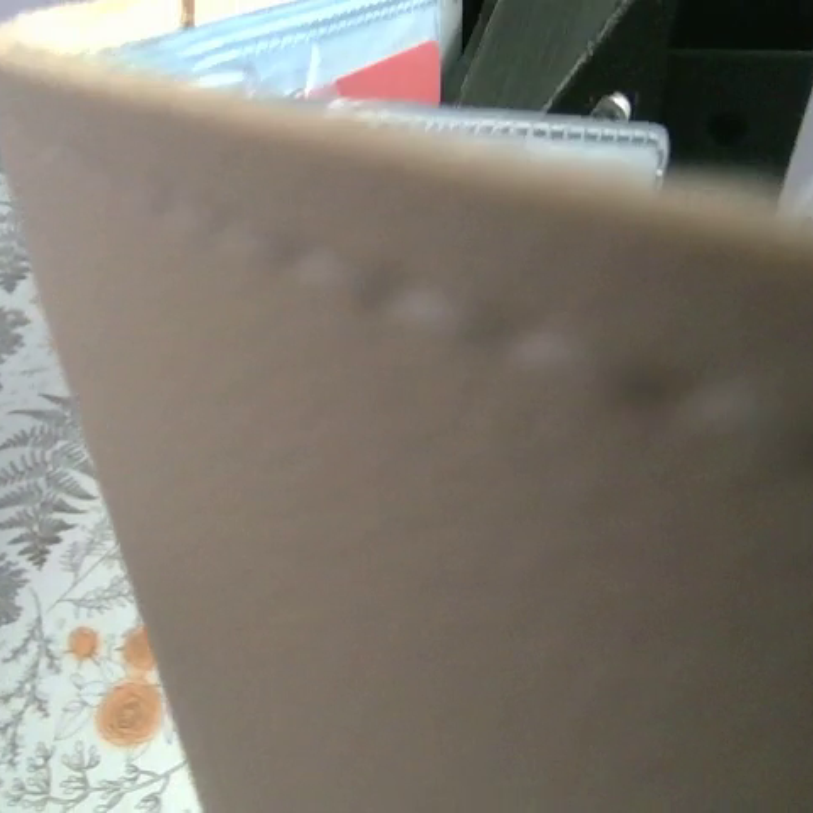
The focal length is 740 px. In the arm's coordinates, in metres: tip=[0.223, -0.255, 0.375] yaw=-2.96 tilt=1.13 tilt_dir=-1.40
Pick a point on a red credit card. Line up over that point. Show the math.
Red credit card: at (402, 77)
Where the gripper would land: below the image
Offset right in the image ~ 0.012 m
Offset up in the image ~ 0.080 m
Image right, in the arm's axes = (cos(yaw), sin(yaw)) = (cos(-2.96), sin(-2.96)) = (-0.984, -0.181)
Image up, in the arm's axes = (-sin(yaw), cos(yaw)) = (0.181, -0.984)
Move = offset right * image right + offset up * image up = 0.012 * (-0.984, -0.181) + 0.080 * (0.181, -0.984) = (0.003, -0.081) m
New position = tip + move = (0.223, -0.255) + (0.003, -0.081) = (0.226, -0.336) m
Length of the move = sqrt(0.003**2 + (-0.081)**2) = 0.081 m
Lined up before moving (within 0.02 m)? 0.081 >= 0.02, so no
